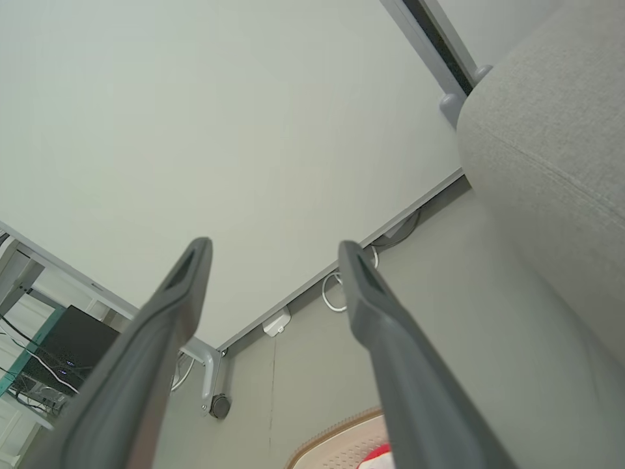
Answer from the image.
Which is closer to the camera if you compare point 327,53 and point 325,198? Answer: point 327,53
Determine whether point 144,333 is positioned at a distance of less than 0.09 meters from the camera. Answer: yes
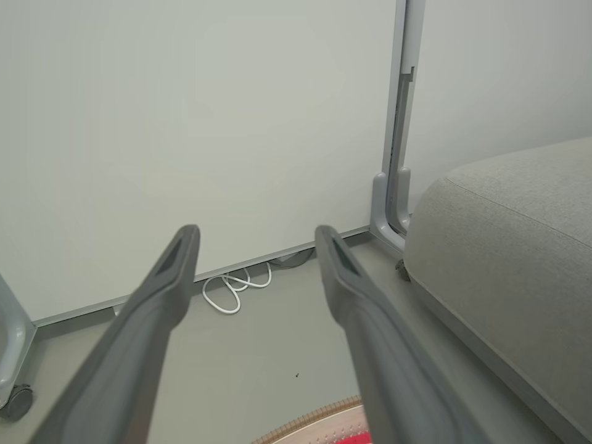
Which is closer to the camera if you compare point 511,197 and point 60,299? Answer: point 511,197
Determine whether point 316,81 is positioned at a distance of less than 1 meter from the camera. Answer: yes
